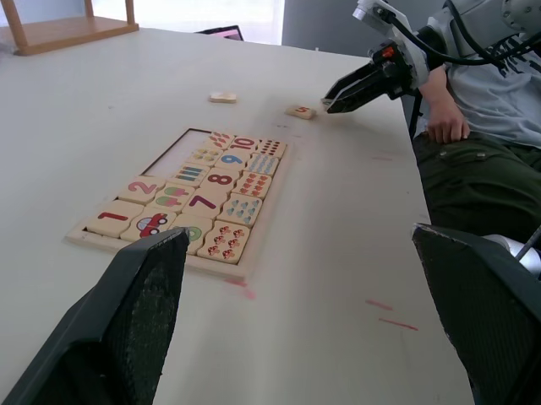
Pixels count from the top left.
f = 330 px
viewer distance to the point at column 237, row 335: 18 centimeters
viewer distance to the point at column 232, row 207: 26 centimeters
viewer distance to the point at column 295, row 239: 25 centimeters
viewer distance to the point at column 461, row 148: 84 centimeters
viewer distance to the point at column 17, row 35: 56 centimeters
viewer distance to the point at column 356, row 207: 28 centimeters
